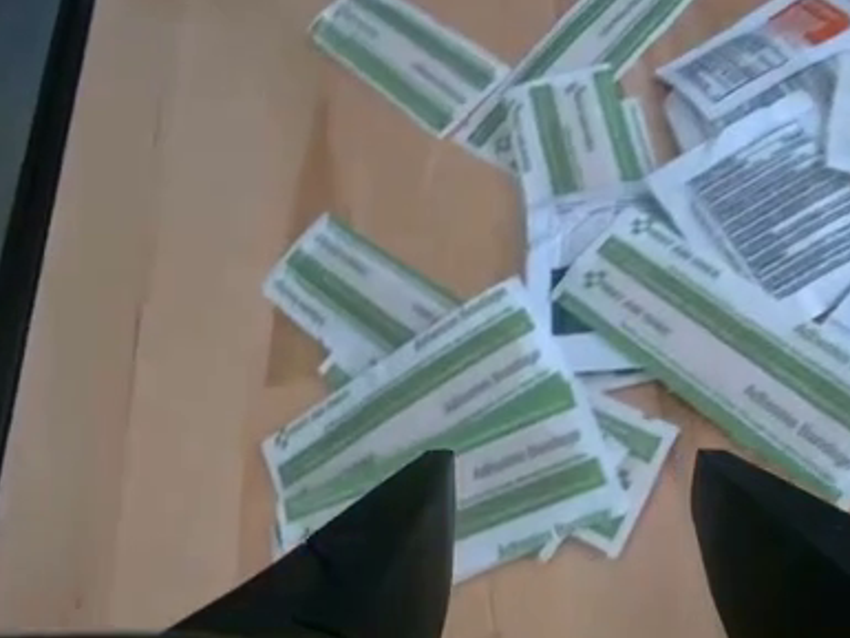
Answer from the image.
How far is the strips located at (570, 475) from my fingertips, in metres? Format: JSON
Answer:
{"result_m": 0.067}
